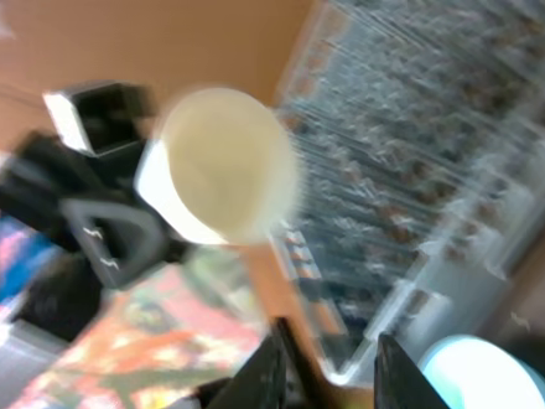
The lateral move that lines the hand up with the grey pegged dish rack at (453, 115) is 0.142 metres to the right.
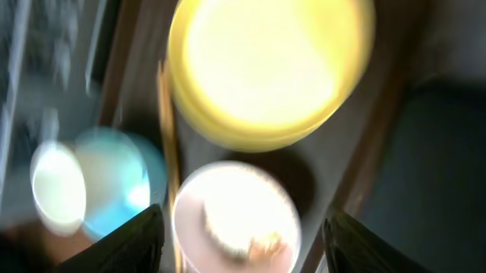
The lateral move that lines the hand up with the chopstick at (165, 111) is 0.086 metres to the left.
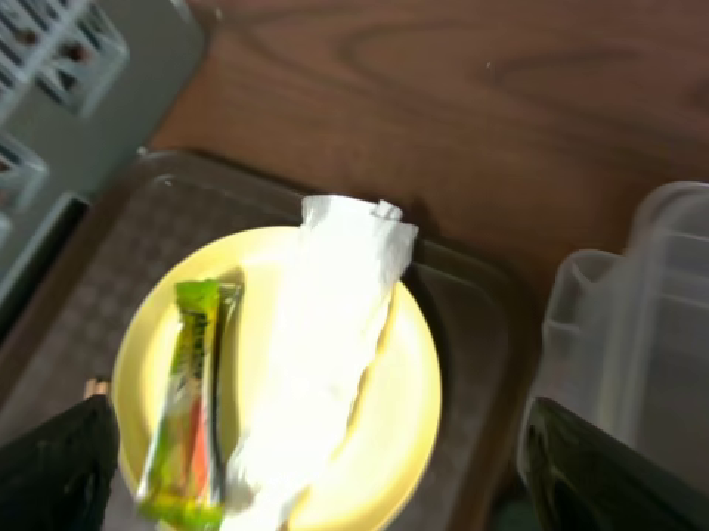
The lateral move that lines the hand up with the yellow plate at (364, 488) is 0.025 metres to the right.
